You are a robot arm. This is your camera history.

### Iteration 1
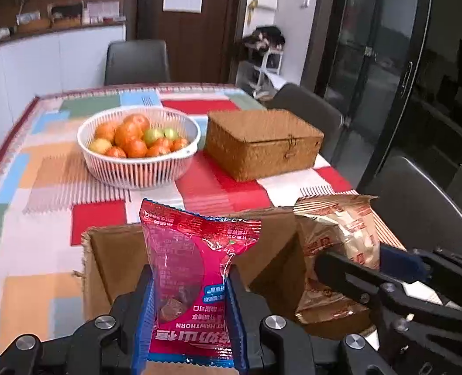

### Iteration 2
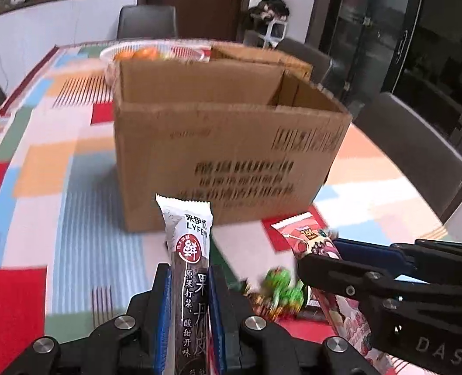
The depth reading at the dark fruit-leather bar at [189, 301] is 10 centimeters.
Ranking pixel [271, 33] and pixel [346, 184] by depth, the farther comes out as pixel [271, 33].
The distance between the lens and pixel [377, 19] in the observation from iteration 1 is 118 centimeters.
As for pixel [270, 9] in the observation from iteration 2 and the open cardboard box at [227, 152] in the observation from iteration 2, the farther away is pixel [270, 9] in the observation from iteration 2.
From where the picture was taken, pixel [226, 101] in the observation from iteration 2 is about 35 centimeters away.
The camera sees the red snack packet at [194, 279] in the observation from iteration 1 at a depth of 10 centimeters.
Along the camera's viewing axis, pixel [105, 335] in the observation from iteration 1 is 6 centimeters out.
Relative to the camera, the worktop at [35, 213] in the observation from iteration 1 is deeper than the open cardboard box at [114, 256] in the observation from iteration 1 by 15 centimeters.
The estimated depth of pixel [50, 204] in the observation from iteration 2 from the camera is 28 centimeters.
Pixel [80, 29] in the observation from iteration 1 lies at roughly 130 centimeters from the camera.
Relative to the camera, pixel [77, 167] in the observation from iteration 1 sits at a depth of 49 centimeters.
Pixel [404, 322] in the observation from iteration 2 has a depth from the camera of 7 centimeters.
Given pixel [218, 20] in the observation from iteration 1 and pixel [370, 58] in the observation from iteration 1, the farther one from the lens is pixel [218, 20] in the observation from iteration 1.
